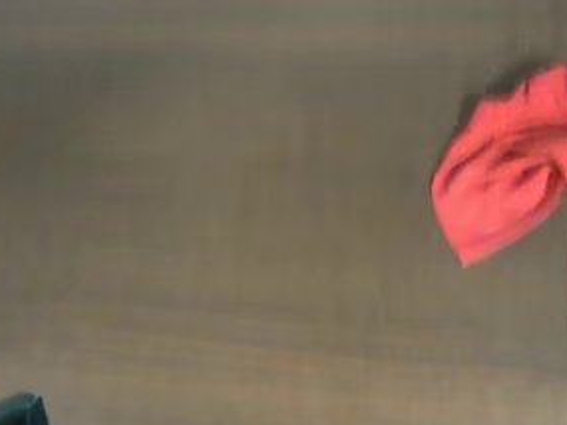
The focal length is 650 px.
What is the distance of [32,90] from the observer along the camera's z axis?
0.605 metres

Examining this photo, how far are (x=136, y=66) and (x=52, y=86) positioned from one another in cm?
7.7

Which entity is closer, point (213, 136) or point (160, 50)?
point (213, 136)

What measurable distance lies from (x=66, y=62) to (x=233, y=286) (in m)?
0.270

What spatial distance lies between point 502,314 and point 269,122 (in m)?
0.248

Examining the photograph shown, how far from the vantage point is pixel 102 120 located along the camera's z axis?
0.582 metres

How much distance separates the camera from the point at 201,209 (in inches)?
21.18

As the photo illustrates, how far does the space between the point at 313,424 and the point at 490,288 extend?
0.164 metres

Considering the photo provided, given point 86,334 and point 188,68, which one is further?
point 188,68

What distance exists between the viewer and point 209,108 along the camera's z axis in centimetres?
56.9

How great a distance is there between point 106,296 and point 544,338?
337 mm

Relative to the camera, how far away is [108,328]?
0.518 metres

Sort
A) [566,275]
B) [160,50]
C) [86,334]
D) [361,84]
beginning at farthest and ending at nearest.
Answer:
[160,50] > [361,84] > [86,334] > [566,275]

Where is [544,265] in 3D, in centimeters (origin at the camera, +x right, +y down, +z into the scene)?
(19.9, 4.0, 47.5)

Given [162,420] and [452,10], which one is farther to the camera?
[452,10]

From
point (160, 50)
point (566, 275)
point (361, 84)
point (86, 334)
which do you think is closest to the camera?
point (566, 275)

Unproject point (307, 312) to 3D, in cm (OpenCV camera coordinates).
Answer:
(1.9, 7.6, 49.5)

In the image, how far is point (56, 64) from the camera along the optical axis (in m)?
0.611

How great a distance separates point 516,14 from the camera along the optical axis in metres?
0.551

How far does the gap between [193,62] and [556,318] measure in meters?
0.375

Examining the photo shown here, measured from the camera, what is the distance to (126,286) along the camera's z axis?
20.75 inches

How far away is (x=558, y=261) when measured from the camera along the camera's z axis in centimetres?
47.4

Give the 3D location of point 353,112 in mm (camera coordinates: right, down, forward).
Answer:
(60, -85, 545)
